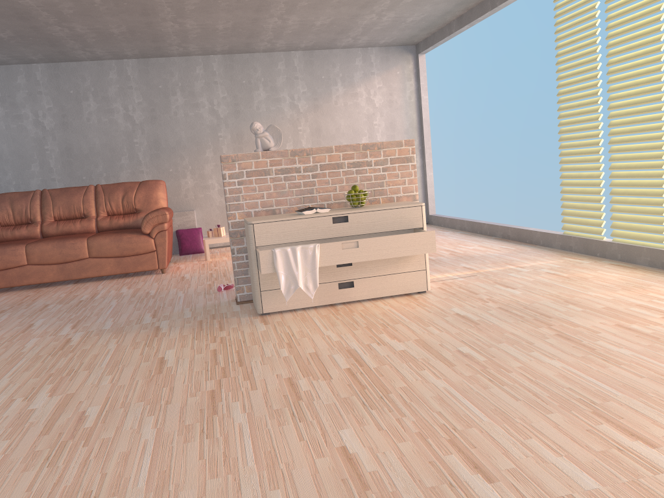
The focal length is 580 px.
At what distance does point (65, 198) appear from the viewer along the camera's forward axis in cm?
623

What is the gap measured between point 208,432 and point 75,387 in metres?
0.96

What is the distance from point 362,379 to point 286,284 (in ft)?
3.83

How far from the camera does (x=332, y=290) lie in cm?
376

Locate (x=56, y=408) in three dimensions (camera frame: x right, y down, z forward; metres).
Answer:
(-1.16, 0.67, 2.41)

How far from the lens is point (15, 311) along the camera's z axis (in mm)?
4580

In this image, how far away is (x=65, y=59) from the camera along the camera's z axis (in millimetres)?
6868

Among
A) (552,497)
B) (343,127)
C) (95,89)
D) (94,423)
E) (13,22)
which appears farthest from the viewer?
(343,127)

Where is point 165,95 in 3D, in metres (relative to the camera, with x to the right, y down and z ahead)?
(-2.11, -1.94, 7.27)

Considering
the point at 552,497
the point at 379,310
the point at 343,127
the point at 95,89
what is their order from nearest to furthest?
the point at 552,497 < the point at 379,310 < the point at 95,89 < the point at 343,127

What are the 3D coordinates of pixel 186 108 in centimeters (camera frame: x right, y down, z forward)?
(-186, -179, 734)

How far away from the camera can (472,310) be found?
3369mm

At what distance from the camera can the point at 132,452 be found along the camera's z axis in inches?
76.7

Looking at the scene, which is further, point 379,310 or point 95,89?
point 95,89

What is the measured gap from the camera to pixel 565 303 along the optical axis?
3339mm

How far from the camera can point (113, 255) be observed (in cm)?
569

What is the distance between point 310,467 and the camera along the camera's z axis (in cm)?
174

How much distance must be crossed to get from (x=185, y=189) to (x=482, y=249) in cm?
395

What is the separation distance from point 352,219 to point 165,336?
53.8 inches

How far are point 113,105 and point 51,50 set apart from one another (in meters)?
0.96

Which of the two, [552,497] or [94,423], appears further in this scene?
[94,423]

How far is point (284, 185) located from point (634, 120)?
255 centimetres

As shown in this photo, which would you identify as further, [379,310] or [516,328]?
[379,310]
